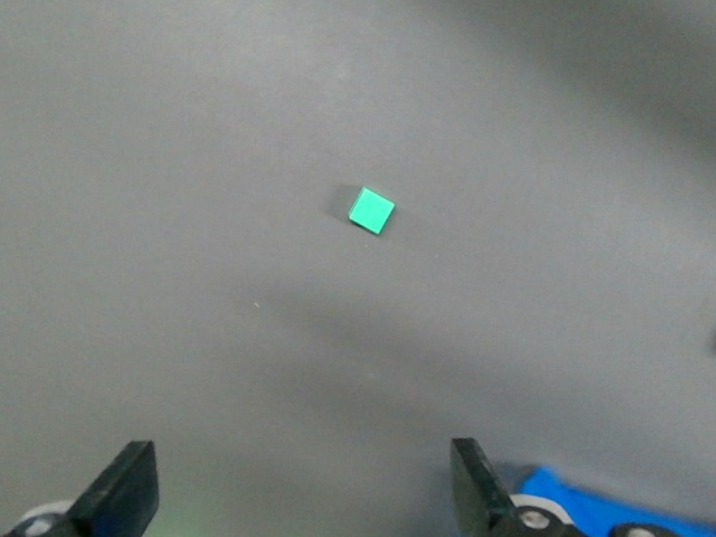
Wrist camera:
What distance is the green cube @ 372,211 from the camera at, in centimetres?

52.4 centimetres

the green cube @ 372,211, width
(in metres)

0.038 metres

